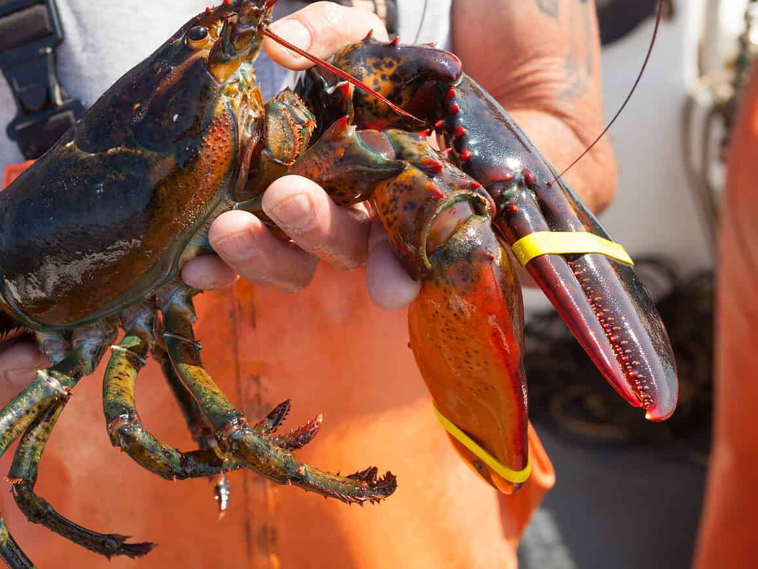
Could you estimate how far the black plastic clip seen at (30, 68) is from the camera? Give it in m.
0.559m
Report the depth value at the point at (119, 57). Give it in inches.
23.0in
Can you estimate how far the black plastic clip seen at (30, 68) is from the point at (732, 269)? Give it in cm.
46.3cm
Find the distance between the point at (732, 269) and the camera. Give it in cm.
72.6cm
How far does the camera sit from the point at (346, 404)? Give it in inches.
20.7in
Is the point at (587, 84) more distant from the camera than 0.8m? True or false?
false
